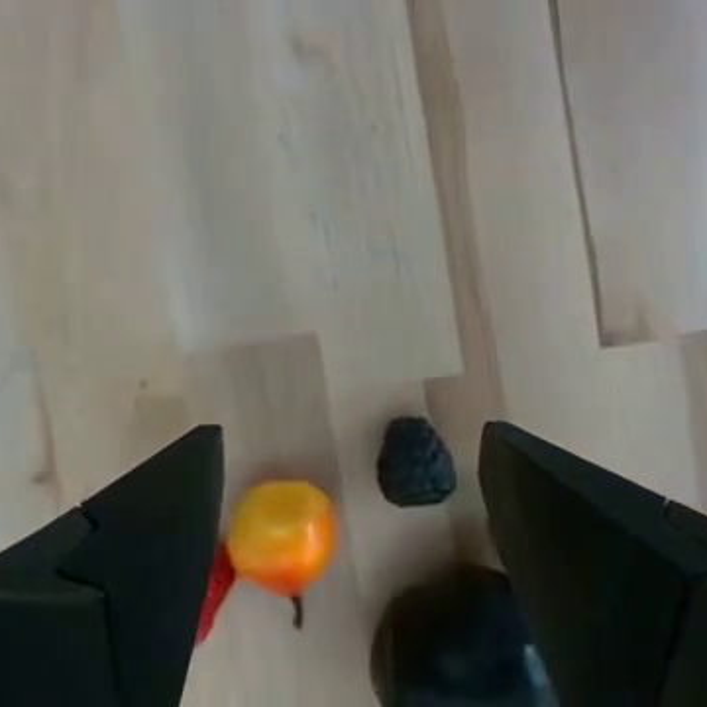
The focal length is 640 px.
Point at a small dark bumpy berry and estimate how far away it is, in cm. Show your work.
Position in the image: (415, 460)
Endpoints: (416, 419), (416, 505)
Apparent span = 505 - 419 = 86 px
Actual span: about 2.6 cm
Depth = focal length * actual span / apparent span = 640 * 2.6 / 86 = 19.3 cm
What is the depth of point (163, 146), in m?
0.20
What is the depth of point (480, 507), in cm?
20.2
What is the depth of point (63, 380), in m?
0.20
